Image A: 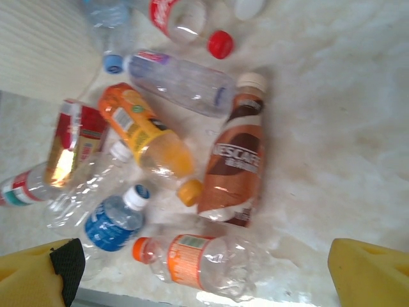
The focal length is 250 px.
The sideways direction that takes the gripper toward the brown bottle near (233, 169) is right.
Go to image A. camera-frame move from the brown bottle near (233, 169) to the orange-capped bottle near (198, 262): 1.3 inches to the left, 3.5 inches down and 0.1 inches forward
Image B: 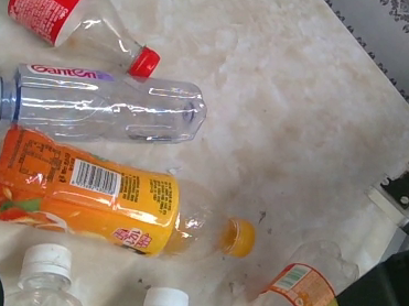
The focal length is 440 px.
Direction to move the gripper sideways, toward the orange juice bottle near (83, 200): left.
